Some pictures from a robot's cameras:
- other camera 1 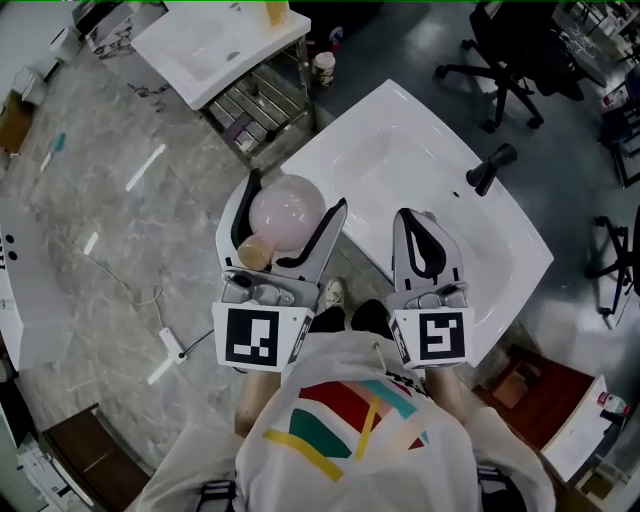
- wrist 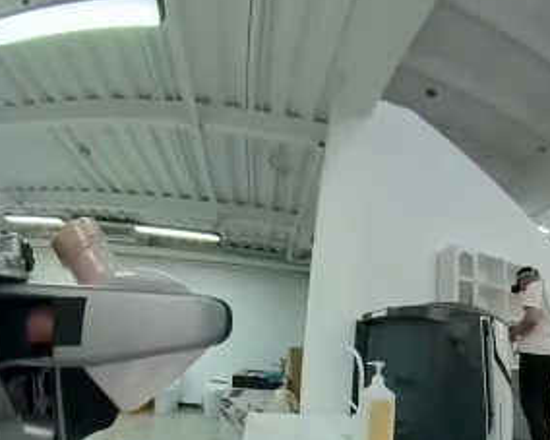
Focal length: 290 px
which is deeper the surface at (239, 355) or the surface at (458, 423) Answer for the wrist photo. surface at (239, 355)
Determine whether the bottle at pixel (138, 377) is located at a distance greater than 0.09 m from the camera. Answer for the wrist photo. Yes
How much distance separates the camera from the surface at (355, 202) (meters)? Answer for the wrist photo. 1.79
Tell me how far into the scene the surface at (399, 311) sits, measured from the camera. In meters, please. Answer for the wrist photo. 1.10
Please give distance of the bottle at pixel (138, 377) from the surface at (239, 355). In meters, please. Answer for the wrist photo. 4.82
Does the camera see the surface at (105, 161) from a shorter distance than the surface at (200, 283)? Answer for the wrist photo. Yes
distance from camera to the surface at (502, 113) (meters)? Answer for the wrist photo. 5.08
